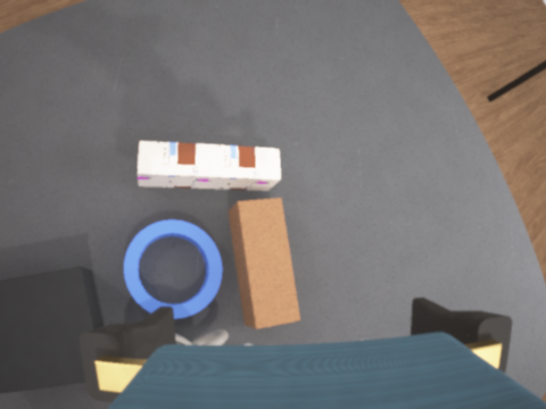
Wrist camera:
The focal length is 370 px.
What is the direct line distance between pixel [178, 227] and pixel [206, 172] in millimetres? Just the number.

67

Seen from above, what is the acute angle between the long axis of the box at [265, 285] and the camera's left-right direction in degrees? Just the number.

81

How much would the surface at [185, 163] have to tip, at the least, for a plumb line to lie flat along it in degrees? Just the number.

90

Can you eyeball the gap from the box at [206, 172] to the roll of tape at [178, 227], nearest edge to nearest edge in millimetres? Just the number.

42

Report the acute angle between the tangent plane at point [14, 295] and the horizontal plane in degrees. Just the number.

0

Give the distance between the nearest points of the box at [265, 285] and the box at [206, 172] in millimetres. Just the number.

21

